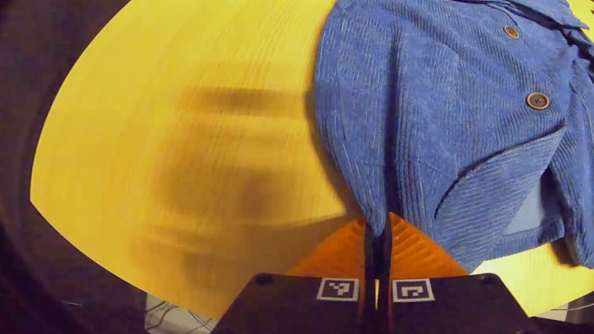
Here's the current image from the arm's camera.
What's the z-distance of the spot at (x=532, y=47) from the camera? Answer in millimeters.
It's roughly 175 millimeters from the lens.

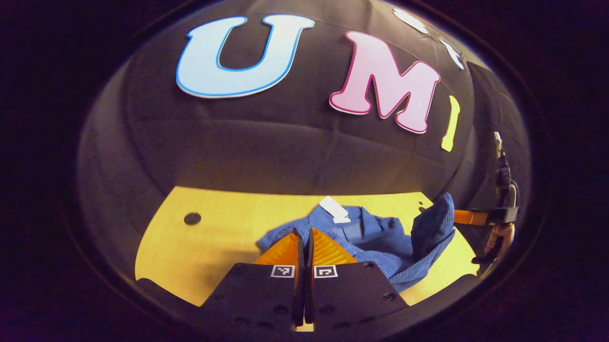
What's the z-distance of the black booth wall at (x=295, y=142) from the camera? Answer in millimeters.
It's roughly 415 millimeters from the lens.

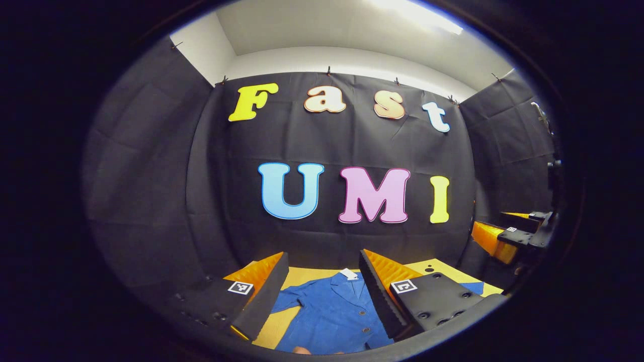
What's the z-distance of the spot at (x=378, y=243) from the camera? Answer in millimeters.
It's roughly 776 millimeters from the lens.

